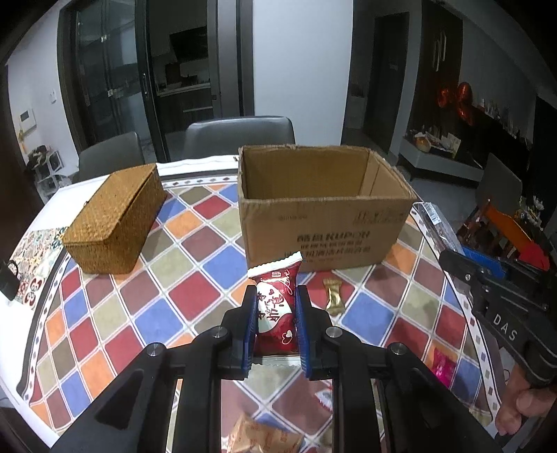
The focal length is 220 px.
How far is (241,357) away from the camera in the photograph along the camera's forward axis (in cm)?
6.3

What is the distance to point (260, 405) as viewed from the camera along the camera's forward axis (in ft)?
0.625

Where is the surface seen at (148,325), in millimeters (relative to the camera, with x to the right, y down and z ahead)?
(-196, 147, 256)

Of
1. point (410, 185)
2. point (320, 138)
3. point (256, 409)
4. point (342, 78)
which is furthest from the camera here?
point (410, 185)

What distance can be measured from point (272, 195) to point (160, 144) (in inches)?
56.69

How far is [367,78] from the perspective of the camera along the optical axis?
8.678 feet

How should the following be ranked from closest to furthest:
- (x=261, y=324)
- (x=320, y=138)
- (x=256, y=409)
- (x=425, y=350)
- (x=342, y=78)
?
(x=261, y=324) → (x=256, y=409) → (x=425, y=350) → (x=342, y=78) → (x=320, y=138)

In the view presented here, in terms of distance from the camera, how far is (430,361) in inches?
8.35

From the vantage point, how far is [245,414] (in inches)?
7.08

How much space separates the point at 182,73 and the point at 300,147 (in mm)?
3663

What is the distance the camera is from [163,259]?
350 millimetres

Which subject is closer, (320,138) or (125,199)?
(125,199)

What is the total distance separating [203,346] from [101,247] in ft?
1.105

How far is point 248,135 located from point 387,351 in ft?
2.308

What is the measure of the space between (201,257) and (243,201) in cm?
18.2

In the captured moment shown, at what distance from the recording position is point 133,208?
13.35 inches

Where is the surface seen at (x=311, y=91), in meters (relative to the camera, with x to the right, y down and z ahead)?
(0.208, -0.845, 1.146)

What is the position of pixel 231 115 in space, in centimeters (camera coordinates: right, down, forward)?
(-33.0, -79.4, 136.9)

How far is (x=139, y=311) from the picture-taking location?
0.271 meters

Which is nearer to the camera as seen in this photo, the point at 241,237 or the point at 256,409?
the point at 256,409

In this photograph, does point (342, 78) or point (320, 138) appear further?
point (320, 138)

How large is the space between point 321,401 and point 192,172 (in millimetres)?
614

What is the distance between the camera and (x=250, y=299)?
0.098 meters
